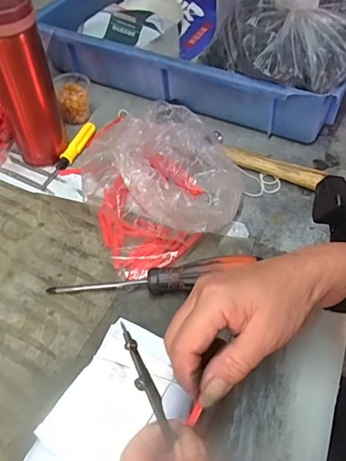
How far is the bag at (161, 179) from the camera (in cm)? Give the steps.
Edges: (118, 115), (182, 256)
Real size across the line of sight ≈ 15.9 cm
Size in the image = sqrt((182 - 118)^2 + (256 - 115)^2) = 155 px
Focal length ≈ 450 px
Distance = focal length * real size / size in the image = 450 * 15.9 / 155 = 46.2 cm
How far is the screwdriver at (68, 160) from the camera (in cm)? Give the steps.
Edges: (93, 123), (43, 190)
Real size across the line of sight ≈ 10.2 cm
Size in the image = sqrt((93 - 43)^2 + (190 - 123)^2) = 84 px
Distance = focal length * real size / size in the image = 450 * 10.2 / 84 = 54.6 cm
